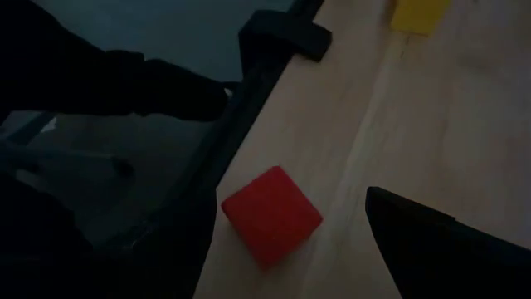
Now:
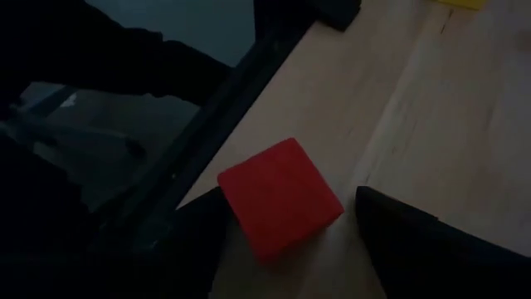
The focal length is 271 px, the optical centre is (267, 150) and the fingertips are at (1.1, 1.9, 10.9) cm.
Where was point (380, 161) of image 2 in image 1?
[358, 174]
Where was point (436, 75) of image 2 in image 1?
[399, 96]
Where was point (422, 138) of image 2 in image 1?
[391, 151]
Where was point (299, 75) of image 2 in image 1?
[284, 104]
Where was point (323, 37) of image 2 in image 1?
[302, 67]
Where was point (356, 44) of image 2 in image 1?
[330, 72]
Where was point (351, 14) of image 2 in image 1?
[324, 47]
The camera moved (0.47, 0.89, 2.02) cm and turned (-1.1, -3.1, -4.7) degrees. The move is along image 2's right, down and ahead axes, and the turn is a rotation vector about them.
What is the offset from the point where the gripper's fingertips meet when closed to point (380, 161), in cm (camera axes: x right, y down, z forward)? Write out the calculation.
In image 1: (358, 174)
Lens distortion: small
Corrected for the turn = (358, 174) rotated by (1.1, 3.1, 4.7) degrees = (372, 177)
Parallax in y = 177 - 161 = 16 px
Pixels from centre = 177 - 150 = 27 px
Depth = (focal length · move down - pixels from centre · move ahead) / parallax = (271 · 0.89 - 27 · 2.02) / 16 = (241.19 - 54.54) / 16 = 186.65 / 16 = 11.7 cm
Right of the camera = (x - centre x) · depth / focal length = (380 - 267) · 11.7 / 271 = 4.9 cm
Down from the camera = (y - centre y) · depth / focal length = (161 - 150) · 11.7 / 271 = 0.5 cm
Offset = (right, down, depth) - fingertips = (4.9, 0.5, 11.7) - (1.1, 1.9, 10.9) = (3.8, -1.4, 0.8) cm
Would closing now pinch that exact spot? maybe
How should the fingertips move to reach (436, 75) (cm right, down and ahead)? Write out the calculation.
In image 1: (399, 96)
Lens distortion: small
Corrected for the turn = (399, 96) rotated by (1.1, 3.1, 4.7) degrees = (423, 101)
Parallax in y = 101 - 75 = 26 px
Pixels from centre = 101 - 150 = -49 px
Depth = (focal length · move down - pixels from centre · move ahead) / parallax = (271 · 0.89 - (-49) · 2.02) / 26 = (241.19 - (-98.98)) / 26 = 340.17 / 26 = 13.1 cm
Right of the camera = (x - centre x) · depth / focal length = (436 - 267) · 13.1 / 271 = 8.2 cm
Down from the camera = (y - centre y) · depth / focal length = (75 - 150) · 13.1 / 271 = -3.6 cm
Offset = (right, down, depth) - fingertips = (8.2, -3.6, 13.1) - (1.1, 1.9, 10.9) = (7.1, -5.5, 2.2) cm
Would closing now pinch that exact spot? no
